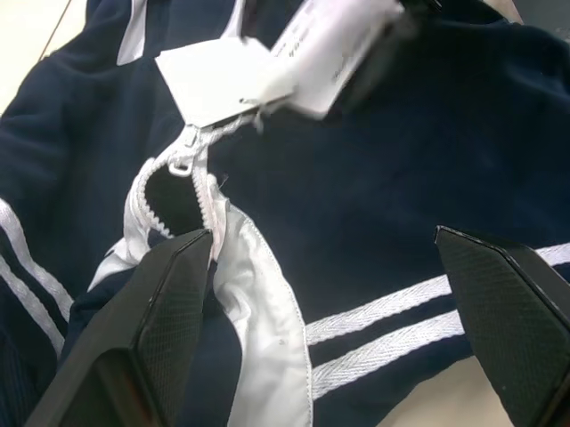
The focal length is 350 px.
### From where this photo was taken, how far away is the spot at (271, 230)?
19.1 centimeters

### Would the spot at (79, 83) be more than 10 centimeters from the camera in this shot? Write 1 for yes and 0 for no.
1

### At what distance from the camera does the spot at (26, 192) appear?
19.2 centimeters

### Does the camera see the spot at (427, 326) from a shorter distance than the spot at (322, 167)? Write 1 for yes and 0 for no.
1

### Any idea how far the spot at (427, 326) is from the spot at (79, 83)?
25.0 centimeters

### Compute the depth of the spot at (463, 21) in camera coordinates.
22.3 centimeters

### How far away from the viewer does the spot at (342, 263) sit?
17.9 centimeters

